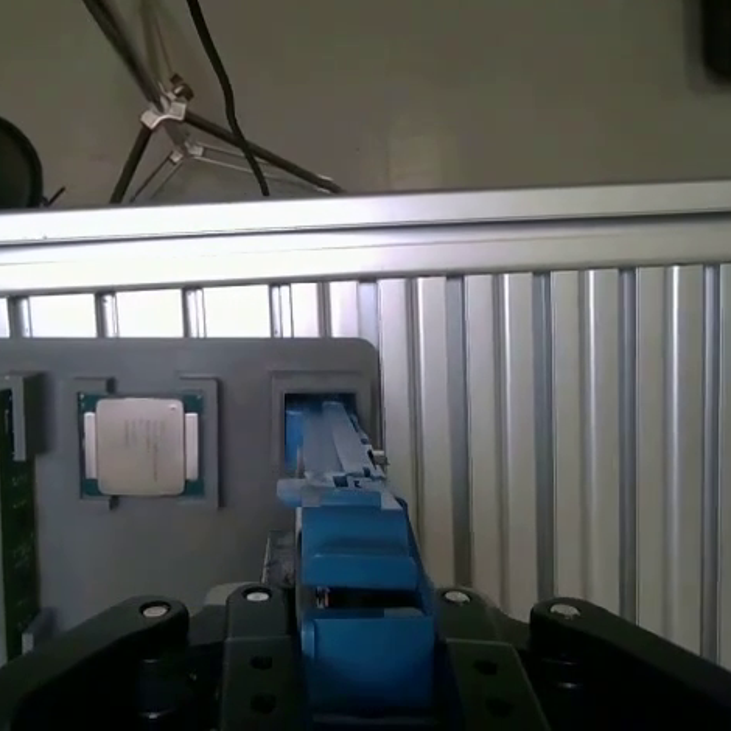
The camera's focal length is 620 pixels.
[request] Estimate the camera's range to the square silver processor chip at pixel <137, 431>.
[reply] Looks like 26.1 cm.
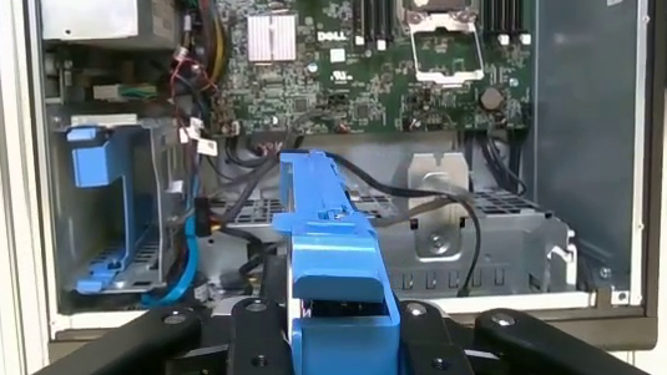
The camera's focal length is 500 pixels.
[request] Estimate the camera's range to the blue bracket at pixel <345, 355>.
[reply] Looks like 10.2 cm.
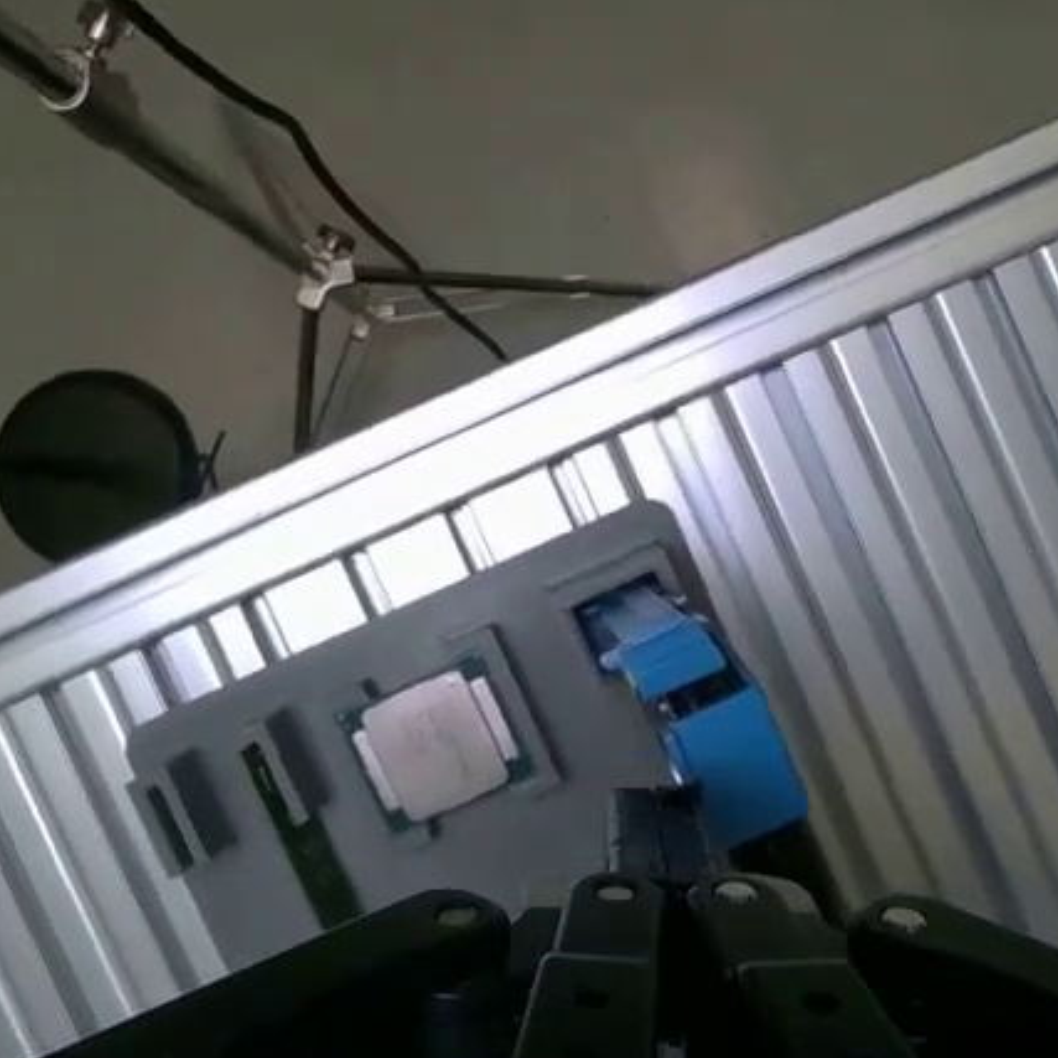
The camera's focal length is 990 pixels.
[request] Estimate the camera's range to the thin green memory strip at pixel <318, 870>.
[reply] Looks like 32.7 cm.
